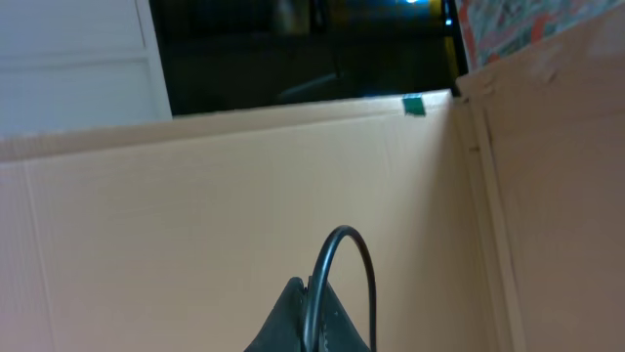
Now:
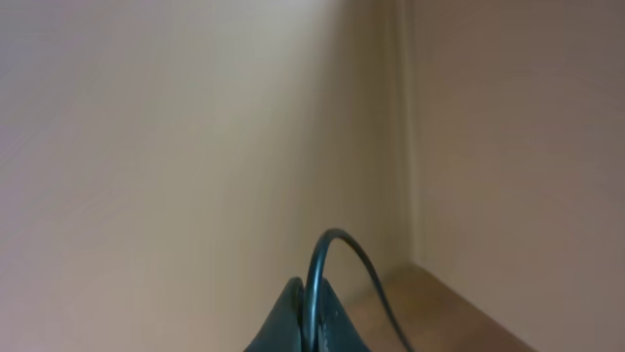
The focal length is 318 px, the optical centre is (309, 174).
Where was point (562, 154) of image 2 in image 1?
out of view
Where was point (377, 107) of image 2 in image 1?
[469, 255]
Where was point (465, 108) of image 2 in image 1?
[570, 262]
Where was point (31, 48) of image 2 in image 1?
[201, 207]
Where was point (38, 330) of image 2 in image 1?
out of view
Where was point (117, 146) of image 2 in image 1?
[244, 288]
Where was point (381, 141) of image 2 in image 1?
[476, 290]
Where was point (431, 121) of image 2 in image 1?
[530, 273]
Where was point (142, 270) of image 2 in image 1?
out of view
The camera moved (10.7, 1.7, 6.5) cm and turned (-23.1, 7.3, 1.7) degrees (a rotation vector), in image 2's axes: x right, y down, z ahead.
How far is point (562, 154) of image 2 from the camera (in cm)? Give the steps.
Same point in image 1: out of view, so can't triangulate
Depth ≈ 41.4 cm
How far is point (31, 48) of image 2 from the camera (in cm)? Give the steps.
Same point in image 1: (201, 207)
Lens distortion: small
Without the rotation = (201, 207) rotated by (23.1, -7.3, -1.7) degrees = (147, 78)
Parallax in x = 147 - 31 = 116 px
Pixels from centre = 147 - 309 = -162 px
Depth = (focal length · move right - pixels from centre · move ahead) / parallax = (318 · 10.7 - (-162) · 6.5) / 116 = (3402.6 - (-1053)) / 116 = 4455.6 / 116 = 38.4 cm
